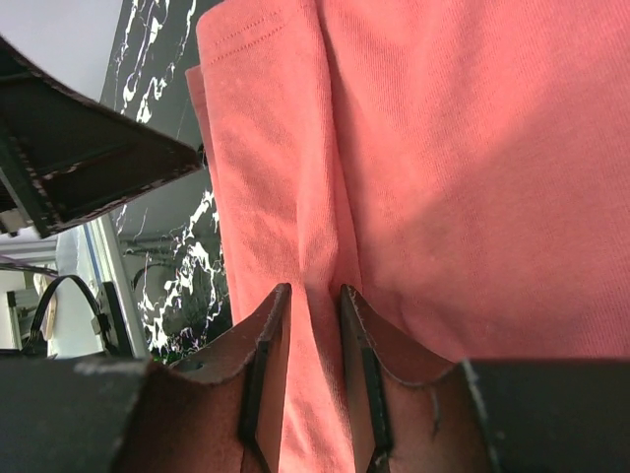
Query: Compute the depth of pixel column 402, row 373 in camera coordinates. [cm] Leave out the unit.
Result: 6.6
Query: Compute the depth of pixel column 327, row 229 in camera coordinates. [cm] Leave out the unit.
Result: 14.7
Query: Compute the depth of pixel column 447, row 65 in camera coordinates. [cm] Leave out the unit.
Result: 11.5
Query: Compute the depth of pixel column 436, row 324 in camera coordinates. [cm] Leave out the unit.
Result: 12.7
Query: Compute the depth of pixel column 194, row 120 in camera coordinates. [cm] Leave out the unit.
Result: 24.8
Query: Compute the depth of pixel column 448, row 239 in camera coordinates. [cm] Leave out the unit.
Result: 12.1
